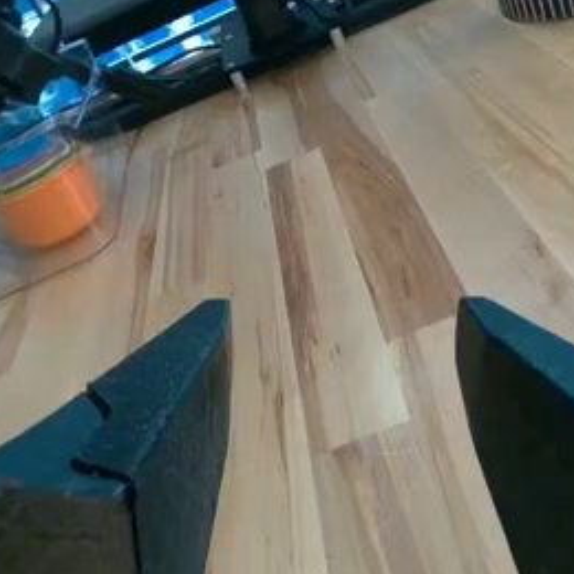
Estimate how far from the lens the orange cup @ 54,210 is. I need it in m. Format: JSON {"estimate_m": 0.518}
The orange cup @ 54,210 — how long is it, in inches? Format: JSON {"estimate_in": 2.8}
